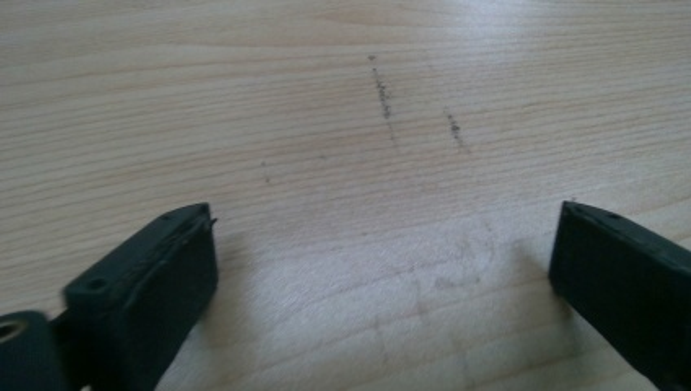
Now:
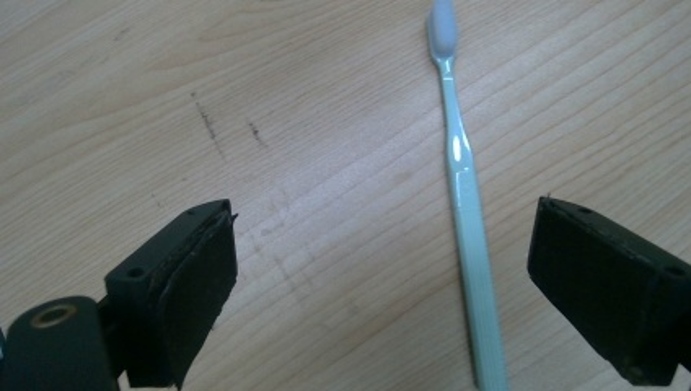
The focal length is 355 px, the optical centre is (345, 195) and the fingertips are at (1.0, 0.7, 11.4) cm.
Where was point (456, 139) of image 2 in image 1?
out of view
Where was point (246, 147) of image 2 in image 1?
[437, 143]
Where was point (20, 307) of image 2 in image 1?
out of view
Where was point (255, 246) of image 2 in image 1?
[419, 303]
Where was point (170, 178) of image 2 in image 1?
[301, 148]
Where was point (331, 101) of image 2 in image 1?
[580, 124]
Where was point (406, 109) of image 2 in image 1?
out of view
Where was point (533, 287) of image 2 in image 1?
out of view
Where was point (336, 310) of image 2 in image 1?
out of view
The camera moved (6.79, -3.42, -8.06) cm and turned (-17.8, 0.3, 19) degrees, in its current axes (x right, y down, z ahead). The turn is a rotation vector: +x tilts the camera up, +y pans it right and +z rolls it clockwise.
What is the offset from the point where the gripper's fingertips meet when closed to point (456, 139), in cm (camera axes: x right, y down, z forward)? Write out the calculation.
Match in image 1: out of view, so can't triangulate
Estimated depth ~ 17.0 cm
Right of the camera = (x - centre x) * depth / focal length = (456 - 345) * 17.0 / 355 = 5.3 cm
Down from the camera = (y - centre y) * depth / focal length = (139 - 195) * 17.0 / 355 = -2.7 cm
Offset = (right, down, depth) - fingertips = (5.3, -2.7, 17.0) - (1.0, 0.7, 11.4) = (4.3, -3.4, 5.6) cm
Is that point where the fingertips would close? no
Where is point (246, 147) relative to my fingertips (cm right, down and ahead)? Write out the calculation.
Match in image 1: (437, 143)
Lens distortion: small
Corrected for the turn = (437, 143) rotated by (17.8, -0.3, -19) degrees = (401, -9)
Shift in y = -9 - 147 = -156 px
Pixels from centre = -9 - 195 = -204 px
Depth = (focal length * move down - pixels from centre * move ahead) / shift = (355 * (-3.42) - (-204) * (-8.06)) / (-156) = (-1214.1 - 1644.24) / (-156) = -2858.34 / (-156) = 18.3 cm
Right of the camera = (x - centre x) * depth / focal length = (246 - 345) * 18.3 / 355 = -5.1 cm
Down from the camera = (y - centre y) * depth / focal length = (147 - 195) * 18.3 / 355 = -2.5 cm
Offset = (right, down, depth) - fingertips = (-5.1, -2.5, 18.3) - (1.0, 0.7, 11.4) = (-6.1, -3.2, 6.9) cm
Is that point where the fingertips would close? no
